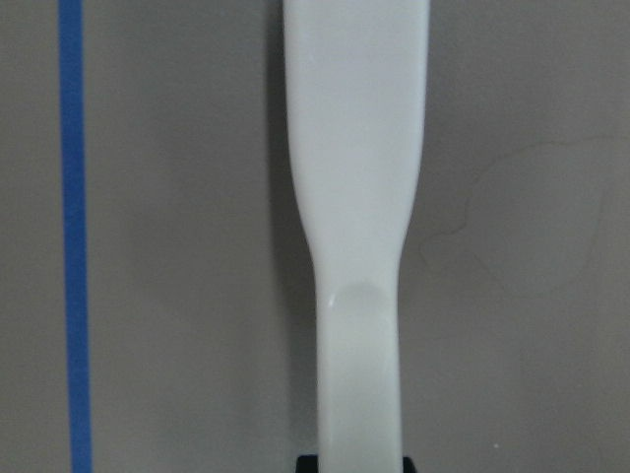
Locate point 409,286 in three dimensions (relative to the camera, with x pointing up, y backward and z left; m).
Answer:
(-0.023, -0.208, -0.042)

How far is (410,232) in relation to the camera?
8.05 inches

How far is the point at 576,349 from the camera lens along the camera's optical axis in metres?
0.214

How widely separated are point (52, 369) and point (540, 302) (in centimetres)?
22.8

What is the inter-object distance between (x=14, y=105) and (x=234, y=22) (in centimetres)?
10.1

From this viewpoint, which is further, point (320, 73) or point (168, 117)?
point (168, 117)

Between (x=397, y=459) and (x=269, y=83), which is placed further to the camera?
(x=269, y=83)

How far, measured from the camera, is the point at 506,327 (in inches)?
8.33

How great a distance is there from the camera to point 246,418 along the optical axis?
0.215 m

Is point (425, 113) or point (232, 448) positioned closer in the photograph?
point (425, 113)

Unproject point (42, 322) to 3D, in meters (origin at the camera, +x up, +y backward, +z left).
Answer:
(-0.040, -0.207, 0.124)

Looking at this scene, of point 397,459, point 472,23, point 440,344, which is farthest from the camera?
point 440,344

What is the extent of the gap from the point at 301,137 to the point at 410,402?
0.137 metres

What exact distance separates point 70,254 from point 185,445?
104 millimetres

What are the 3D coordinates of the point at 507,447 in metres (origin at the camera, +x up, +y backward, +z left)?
(-0.103, -0.220, -0.093)

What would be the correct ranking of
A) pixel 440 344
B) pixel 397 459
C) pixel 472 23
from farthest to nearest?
pixel 440 344, pixel 472 23, pixel 397 459

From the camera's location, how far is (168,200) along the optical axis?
20.1 centimetres

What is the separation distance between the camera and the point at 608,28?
0.635 feet

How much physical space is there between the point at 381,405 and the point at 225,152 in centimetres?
12.1

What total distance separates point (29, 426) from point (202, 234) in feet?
0.408

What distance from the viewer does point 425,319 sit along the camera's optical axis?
0.210m

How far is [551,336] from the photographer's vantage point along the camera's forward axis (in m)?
0.213

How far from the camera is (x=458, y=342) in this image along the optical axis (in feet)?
0.695
